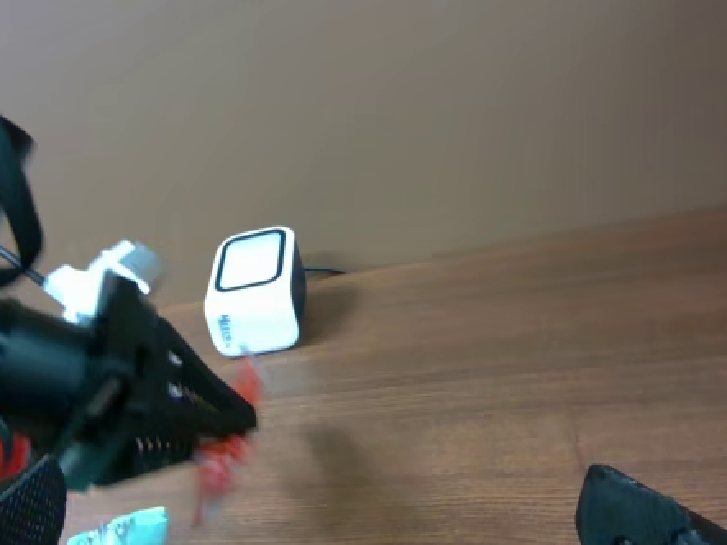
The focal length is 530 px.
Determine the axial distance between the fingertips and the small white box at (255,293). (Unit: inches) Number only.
15.2
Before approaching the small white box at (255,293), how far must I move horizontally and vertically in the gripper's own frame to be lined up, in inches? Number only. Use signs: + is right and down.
[-2.6, 5.4]
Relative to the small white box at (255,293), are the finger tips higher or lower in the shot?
lower
